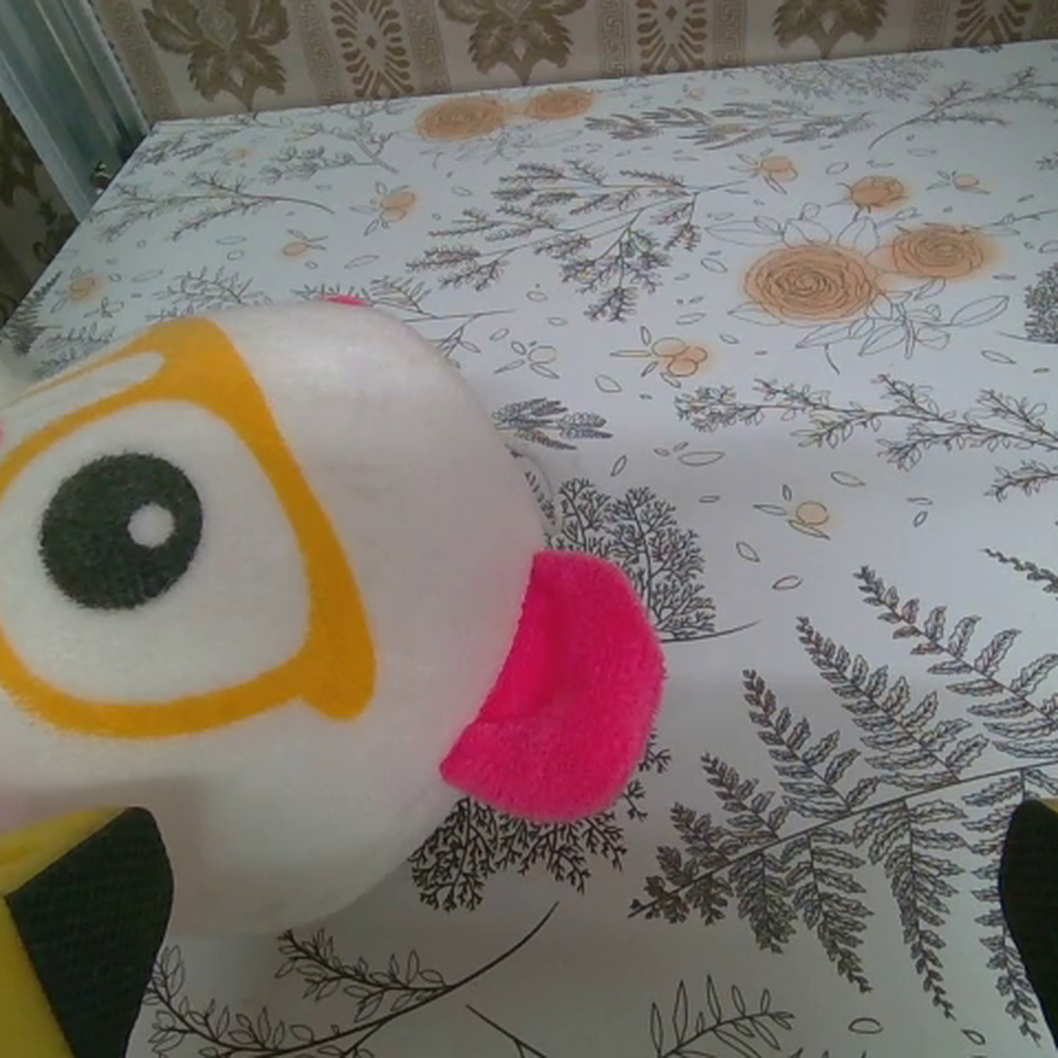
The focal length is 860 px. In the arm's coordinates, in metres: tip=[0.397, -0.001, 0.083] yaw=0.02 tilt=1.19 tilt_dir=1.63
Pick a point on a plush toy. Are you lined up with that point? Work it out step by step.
Plush toy: pixel (206, 640)
Going straight down, the gripper lands at: (621, 1003)
Error right in the image: about -0.045 m
Error up in the image: about 0.023 m
Image right, in the arm's axes = (cos(yaw), sin(yaw)) = (cos(0.02), sin(0.02)) = (1.000, 0.020)
Image up, in the arm's axes = (-sin(yaw), cos(yaw)) = (-0.020, 1.000)
Move = error right * image right + error up * image up = -0.045 * (1.000, 0.020) + 0.023 * (-0.020, 1.000) = (-0.045, 0.022) m
New position = tip + move = (0.397, -0.001) + (-0.045, 0.022) = (0.352, 0.021) m
Length of the move = sqrt((-0.045)^2 + 0.022^2) = 0.050 m
Lined up (within 0.02 m)? 0.050 >= 0.02, so no
